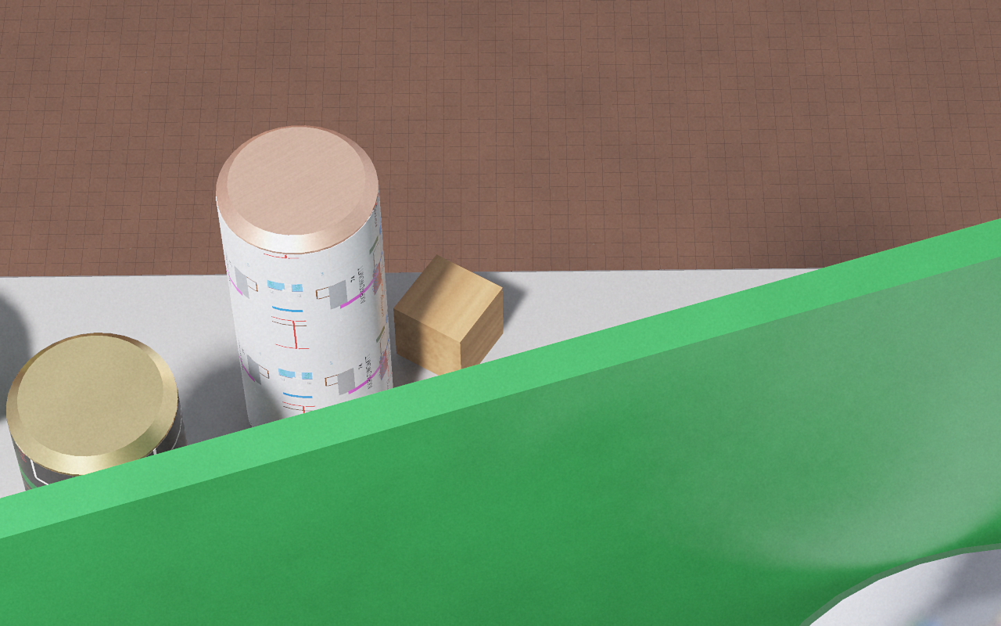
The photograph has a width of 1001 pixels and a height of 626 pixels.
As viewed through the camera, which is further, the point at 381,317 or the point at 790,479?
the point at 381,317

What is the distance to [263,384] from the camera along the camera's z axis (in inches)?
38.94

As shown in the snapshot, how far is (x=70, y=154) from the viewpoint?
2191 mm

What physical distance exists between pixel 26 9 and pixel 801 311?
1574 millimetres

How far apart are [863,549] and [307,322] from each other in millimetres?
197

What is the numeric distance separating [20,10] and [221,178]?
138.8 centimetres

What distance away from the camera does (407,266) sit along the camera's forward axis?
6.972 ft

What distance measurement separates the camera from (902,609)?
3.053ft

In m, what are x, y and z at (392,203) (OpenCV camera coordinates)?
(-0.082, -0.083, 2.160)

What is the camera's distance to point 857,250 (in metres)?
2.130

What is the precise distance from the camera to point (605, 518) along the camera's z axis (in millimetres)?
846

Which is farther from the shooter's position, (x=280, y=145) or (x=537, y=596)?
(x=280, y=145)

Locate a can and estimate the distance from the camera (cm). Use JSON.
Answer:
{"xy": [304, 271], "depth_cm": 92.6}

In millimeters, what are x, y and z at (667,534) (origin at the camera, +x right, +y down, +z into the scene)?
(50, 67, 865)

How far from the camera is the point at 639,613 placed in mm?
899

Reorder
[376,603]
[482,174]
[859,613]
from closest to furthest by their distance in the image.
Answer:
[376,603], [859,613], [482,174]

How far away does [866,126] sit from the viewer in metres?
2.199

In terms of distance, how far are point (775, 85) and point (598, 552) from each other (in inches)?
55.07
